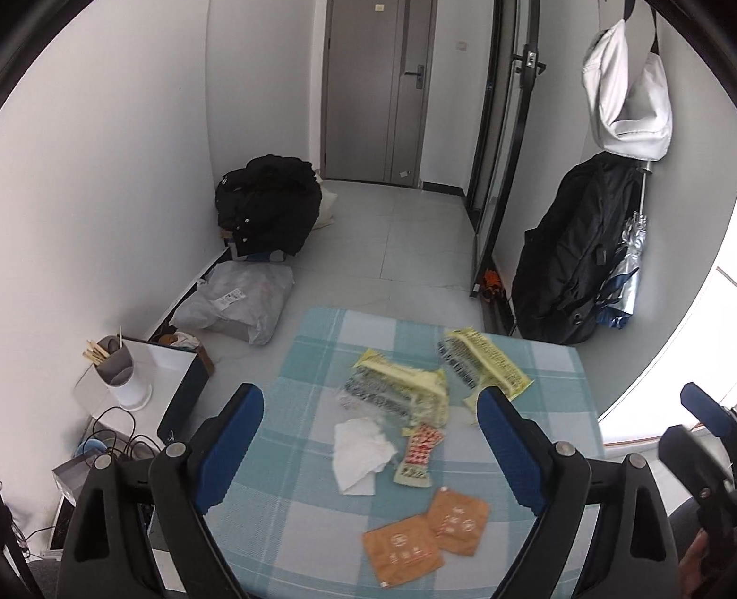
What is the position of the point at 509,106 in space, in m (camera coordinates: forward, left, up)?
(1.057, -0.678, 0.944)

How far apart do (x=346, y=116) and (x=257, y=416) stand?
2495 mm

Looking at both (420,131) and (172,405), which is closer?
(172,405)

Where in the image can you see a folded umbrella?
[629, 274]

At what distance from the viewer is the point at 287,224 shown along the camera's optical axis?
103.3 centimetres

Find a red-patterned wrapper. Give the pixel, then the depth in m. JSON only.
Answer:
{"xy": [418, 456], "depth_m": 0.262}

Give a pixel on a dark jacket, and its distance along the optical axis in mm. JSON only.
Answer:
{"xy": [577, 255], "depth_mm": 434}

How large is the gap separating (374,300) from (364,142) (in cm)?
167.8

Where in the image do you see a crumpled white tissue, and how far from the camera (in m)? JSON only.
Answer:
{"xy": [362, 456], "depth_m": 0.253}

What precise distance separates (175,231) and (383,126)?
73.33 inches

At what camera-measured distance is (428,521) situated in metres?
0.213

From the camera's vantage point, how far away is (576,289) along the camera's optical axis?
1.518ft

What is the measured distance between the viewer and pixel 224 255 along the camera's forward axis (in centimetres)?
120.5

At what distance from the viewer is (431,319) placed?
3.536 feet

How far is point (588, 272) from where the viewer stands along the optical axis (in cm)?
43.9

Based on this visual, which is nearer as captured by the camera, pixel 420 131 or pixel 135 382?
pixel 135 382

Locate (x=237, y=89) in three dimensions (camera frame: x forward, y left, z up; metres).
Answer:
(0.996, 0.608, 0.995)

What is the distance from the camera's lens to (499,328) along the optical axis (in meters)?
1.017

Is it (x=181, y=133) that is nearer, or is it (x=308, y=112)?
(x=181, y=133)

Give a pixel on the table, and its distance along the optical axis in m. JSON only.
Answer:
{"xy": [548, 368], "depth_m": 0.365}

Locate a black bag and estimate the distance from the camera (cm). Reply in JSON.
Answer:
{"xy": [269, 212], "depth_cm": 97.3}

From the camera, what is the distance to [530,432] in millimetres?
73

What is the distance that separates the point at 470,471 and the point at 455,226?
5.612 ft
